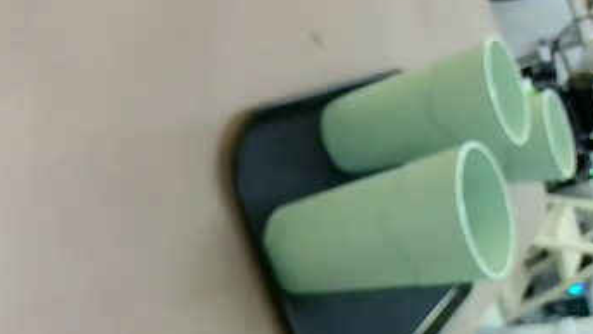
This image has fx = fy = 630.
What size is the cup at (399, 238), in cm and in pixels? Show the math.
True size ≈ 17.0 cm
Edge pixels: (280, 280), (510, 201)
Apparent size = √((510 − 280)² + (280 − 201)²) = 243 px
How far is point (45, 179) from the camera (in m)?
0.30
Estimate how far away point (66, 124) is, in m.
0.32
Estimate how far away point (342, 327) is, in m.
0.50
